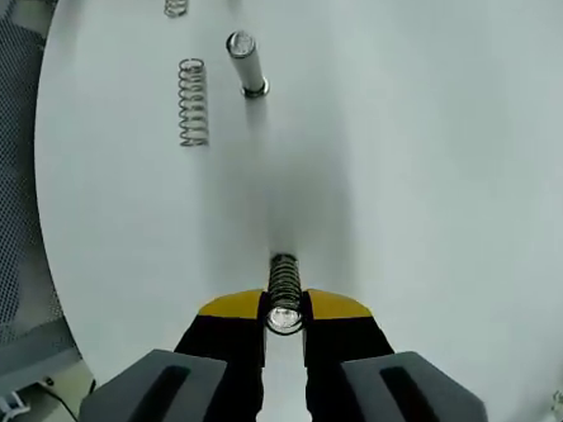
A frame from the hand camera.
lens-to-spring near [285, 280] distance (mm): 134
depth reading for the point at [71, 160] (mm): 150
distance camera to the point at [356, 318] (mm): 84
the point at [438, 352] distance from viewpoint (mm): 165
distance camera to the point at [445, 39] (mm): 136
